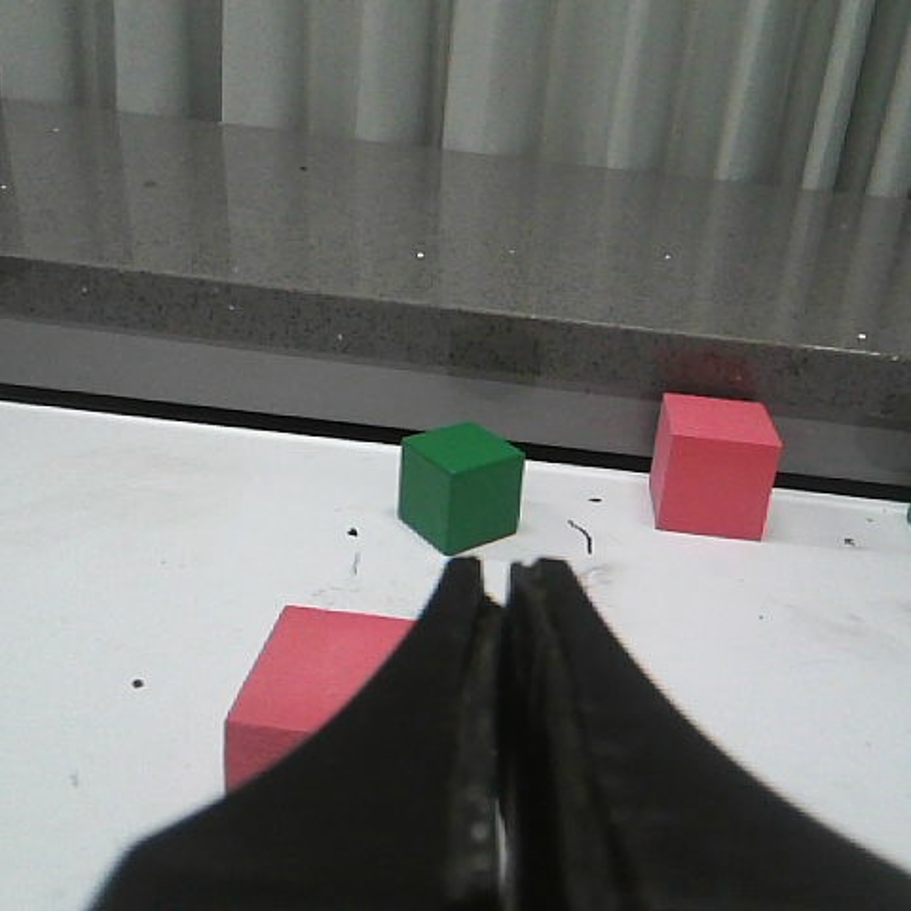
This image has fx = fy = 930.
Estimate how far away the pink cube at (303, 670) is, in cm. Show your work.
Physical size: about 6.4 cm
Endpoints: (225, 765), (353, 611)
Size in pixels = sqrt((353 - 225)^2 + (765 - 611)^2) = 200 px
Depth = focal length * physical size / size in pixels = 930 * 6.4 / 200 = 29.8 cm
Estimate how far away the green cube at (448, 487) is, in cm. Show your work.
Physical size: about 6.6 cm
Endpoints: (398, 485), (521, 492)
Size in pixels = sqrt((521 - 398)^2 + (492 - 485)^2) = 123 px
Depth = focal length * physical size / size in pixels = 930 * 6.6 / 123 = 49.9 cm
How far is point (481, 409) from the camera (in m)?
0.59
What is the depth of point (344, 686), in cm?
29.6
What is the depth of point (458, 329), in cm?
56.6
